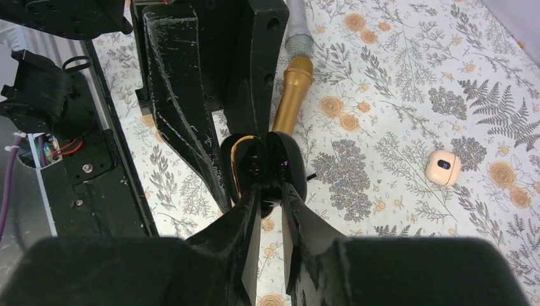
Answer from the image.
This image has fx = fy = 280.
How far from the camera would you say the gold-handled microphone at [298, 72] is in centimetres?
43.8cm

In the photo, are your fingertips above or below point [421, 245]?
above

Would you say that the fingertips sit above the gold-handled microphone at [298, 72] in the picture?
no

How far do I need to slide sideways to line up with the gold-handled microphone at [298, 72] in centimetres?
right: 4.2cm

